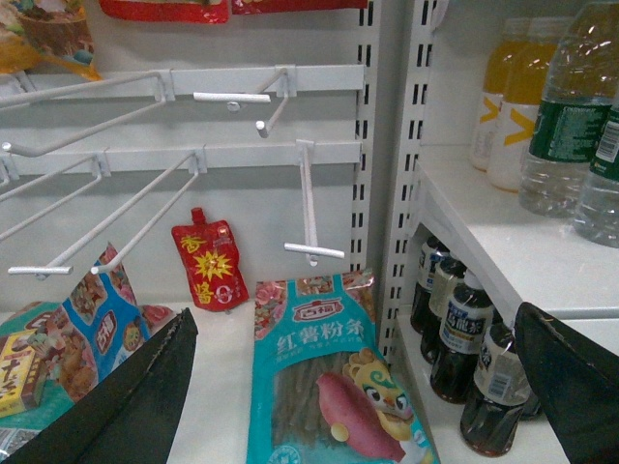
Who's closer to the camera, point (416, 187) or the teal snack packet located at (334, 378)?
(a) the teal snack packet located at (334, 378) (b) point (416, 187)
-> a
